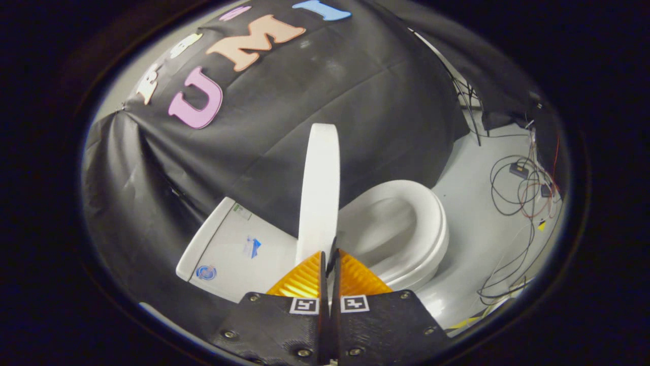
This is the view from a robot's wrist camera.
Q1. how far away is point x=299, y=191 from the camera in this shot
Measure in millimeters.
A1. Somewhere near 731 mm.

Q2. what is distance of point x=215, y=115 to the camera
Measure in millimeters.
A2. Point x=215, y=115 sits about 543 mm away.

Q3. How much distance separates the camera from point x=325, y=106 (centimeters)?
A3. That's 55.4 cm.

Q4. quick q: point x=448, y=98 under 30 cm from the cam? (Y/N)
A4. N.

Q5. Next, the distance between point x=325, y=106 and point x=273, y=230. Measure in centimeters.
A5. About 53.8 cm apart.

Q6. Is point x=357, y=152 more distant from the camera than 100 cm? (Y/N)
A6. N.

